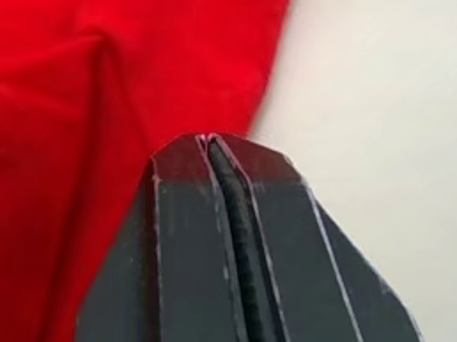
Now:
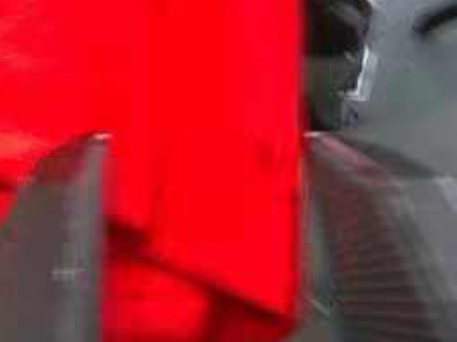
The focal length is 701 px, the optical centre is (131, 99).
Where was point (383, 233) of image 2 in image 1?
on the gripper
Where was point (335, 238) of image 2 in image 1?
on the gripper
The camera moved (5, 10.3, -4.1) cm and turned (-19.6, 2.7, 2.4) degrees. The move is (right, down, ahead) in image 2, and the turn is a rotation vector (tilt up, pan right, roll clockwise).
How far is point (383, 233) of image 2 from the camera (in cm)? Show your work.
In image 1: it moves with the camera, so can't triangulate
Depth by eye: about 7.3 cm
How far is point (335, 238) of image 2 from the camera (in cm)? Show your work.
In image 1: it moves with the camera, so can't triangulate
Depth by eye: about 8.9 cm
